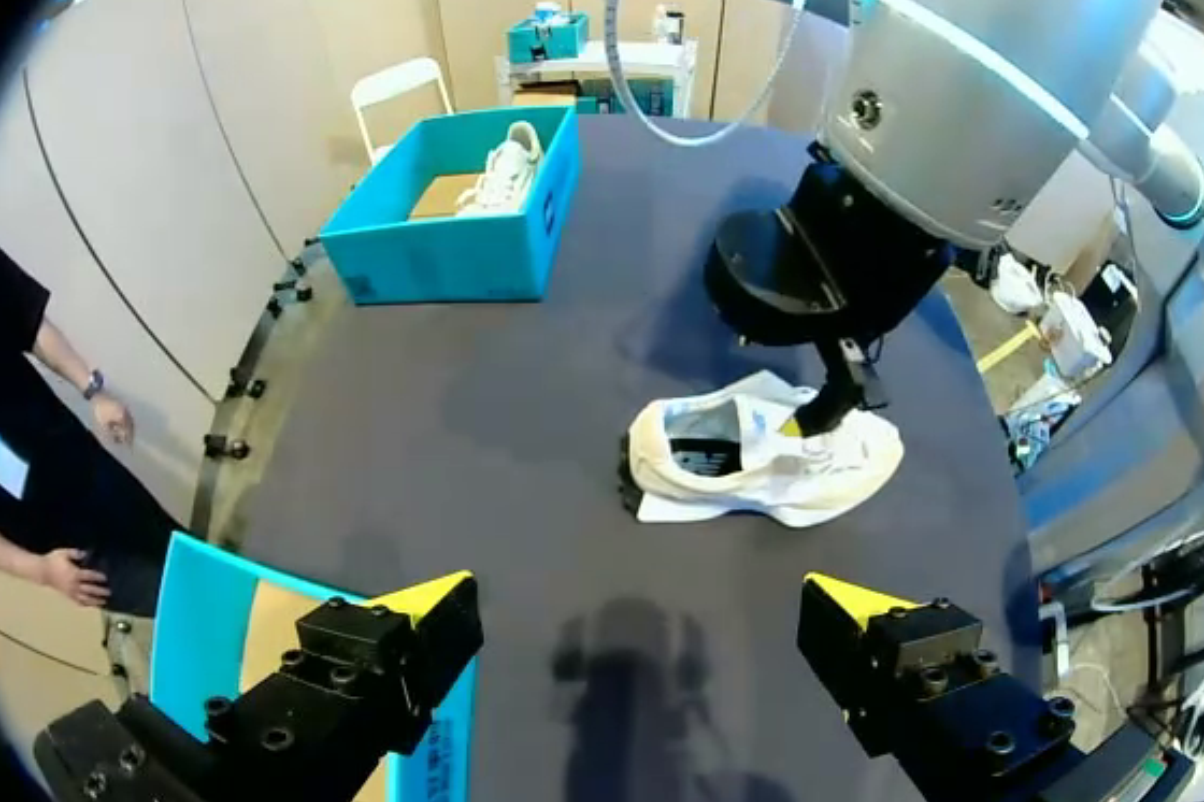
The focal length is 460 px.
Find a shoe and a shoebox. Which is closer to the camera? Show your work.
Shoe: pixel (717, 452), depth ≈ 42.4 cm
Shoebox: pixel (534, 41), depth ≈ 133.8 cm
Comparison: 42.4 < 133.8
Answer: shoe
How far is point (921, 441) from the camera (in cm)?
48.2
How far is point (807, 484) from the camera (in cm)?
38.8
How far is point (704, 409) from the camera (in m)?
0.403
